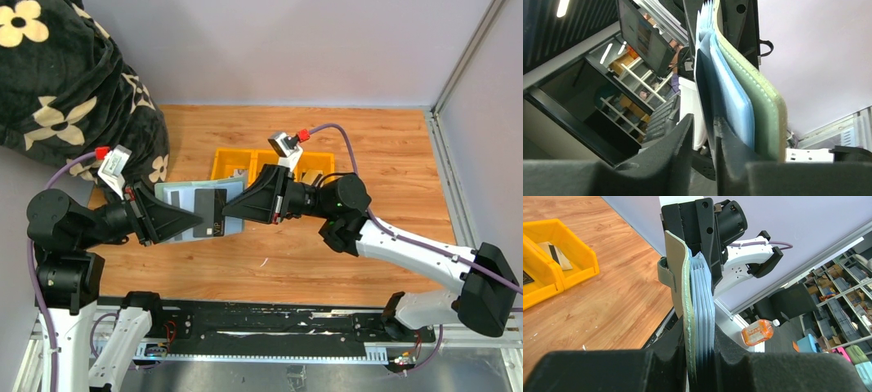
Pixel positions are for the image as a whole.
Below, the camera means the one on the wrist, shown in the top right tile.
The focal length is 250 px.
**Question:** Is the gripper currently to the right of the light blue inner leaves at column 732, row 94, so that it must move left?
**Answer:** no

